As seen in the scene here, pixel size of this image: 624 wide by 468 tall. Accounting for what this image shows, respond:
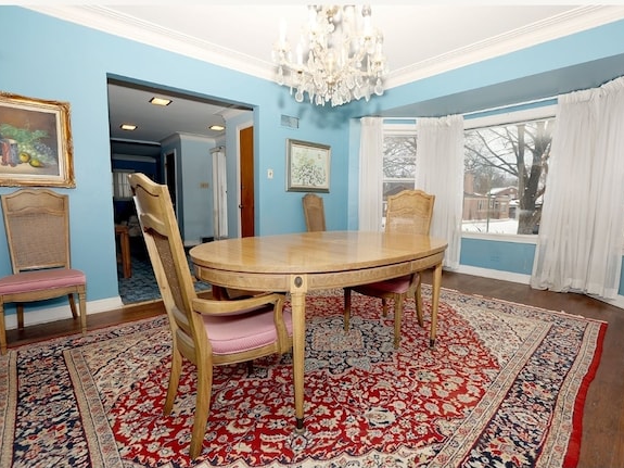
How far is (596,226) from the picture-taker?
3.00 metres

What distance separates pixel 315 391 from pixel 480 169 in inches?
151

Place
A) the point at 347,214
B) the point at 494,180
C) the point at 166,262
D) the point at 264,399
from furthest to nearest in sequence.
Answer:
the point at 347,214, the point at 494,180, the point at 264,399, the point at 166,262

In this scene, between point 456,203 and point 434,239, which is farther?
point 456,203

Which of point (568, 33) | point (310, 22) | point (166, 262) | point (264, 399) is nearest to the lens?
point (166, 262)

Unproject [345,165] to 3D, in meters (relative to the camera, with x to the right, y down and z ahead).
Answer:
(0.52, -1.04, 4.72)

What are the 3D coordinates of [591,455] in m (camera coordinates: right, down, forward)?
(1.08, 0.85, 1.16)

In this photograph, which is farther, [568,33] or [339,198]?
[339,198]

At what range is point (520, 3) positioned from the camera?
228 centimetres

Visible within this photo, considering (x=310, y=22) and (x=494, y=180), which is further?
(x=494, y=180)

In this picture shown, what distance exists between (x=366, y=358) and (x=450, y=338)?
2.32 feet

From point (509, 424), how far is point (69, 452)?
1.80 metres

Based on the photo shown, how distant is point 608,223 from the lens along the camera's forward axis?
288 cm

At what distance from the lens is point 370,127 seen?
14.8ft

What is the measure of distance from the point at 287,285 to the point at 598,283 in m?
3.41

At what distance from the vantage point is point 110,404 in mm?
1537

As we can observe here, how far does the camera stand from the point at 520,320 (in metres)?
2.48

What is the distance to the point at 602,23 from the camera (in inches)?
94.4

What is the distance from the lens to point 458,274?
4.23 meters

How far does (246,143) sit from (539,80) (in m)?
3.66

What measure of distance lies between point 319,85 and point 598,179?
290 cm

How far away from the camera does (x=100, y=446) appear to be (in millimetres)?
1268

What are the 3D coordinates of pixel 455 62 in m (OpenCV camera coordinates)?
(1.54, -1.84, 3.29)
